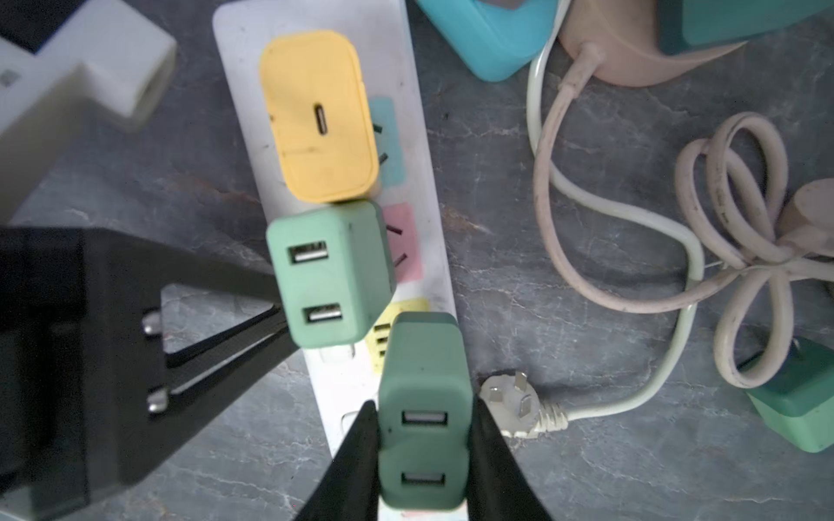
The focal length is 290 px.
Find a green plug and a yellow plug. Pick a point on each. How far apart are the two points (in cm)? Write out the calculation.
Green plug: at (427, 395), depth ≈ 7.7 cm
Yellow plug: at (311, 73), depth ≈ 8.5 cm
Offset in the image plane ≈ 9.1 cm
Depth offset = 8.5 − 7.7 = 0.8 cm
Total distance = √(offset in the image plane² + depth offset²) = √(9.1² + 0.8²) = 9.1 cm
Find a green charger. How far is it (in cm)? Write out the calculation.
Location: (328, 245)
Edges: (319, 208), (353, 343)
Apparent size = √((353 − 319)² + (343 − 208)²) = 139 px
Actual size ≈ 4.1 cm
Distance = focal length × actual size / apparent size = 290 × 4.1 / 139 = 8.6 cm
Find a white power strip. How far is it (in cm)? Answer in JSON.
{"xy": [250, 22], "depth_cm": 12.8}
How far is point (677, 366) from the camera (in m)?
0.181
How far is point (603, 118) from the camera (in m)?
0.152
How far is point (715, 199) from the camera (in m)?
0.139
